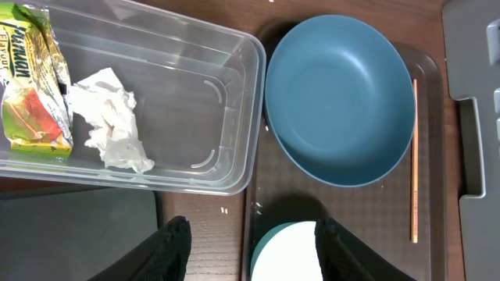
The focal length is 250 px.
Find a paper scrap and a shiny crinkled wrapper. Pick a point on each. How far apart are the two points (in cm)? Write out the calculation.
Paper scrap: at (109, 117), depth ~ 23.1 cm
Shiny crinkled wrapper: at (26, 86), depth ~ 20.0 cm
Difference across the image ~ 5.4 cm
Depth difference = 23.1 - 20.0 = 3.1 cm
Straight-line distance = sqrt(difference across the image**2 + depth difference**2) = sqrt(5.4**2 + 3.1**2) = 6.2 cm
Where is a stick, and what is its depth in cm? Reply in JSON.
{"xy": [415, 156], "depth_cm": 37.2}
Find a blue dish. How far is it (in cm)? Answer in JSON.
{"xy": [339, 97], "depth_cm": 34.3}
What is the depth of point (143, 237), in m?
0.26
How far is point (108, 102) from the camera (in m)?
0.23
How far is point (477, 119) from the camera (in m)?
0.38
